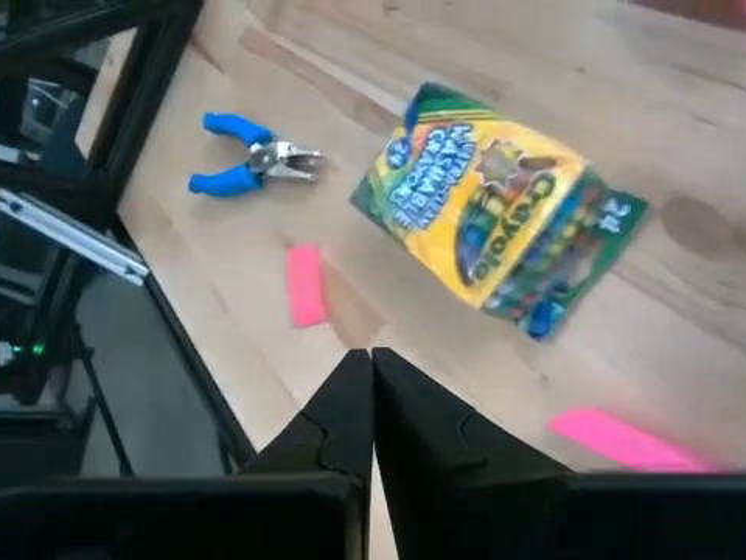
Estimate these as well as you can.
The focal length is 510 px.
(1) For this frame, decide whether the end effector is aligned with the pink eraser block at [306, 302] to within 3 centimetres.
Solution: no
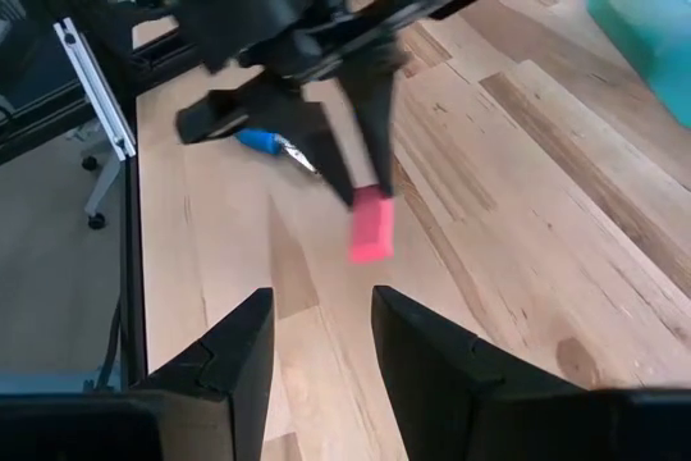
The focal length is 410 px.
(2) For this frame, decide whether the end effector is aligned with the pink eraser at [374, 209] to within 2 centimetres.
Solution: no
